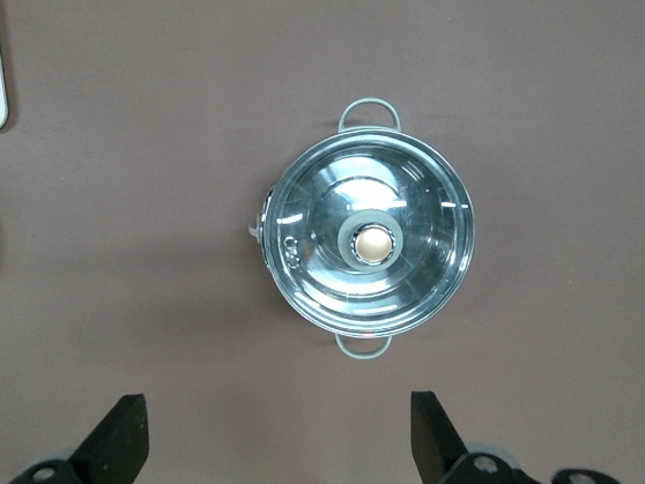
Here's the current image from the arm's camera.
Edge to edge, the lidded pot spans 24 cm.
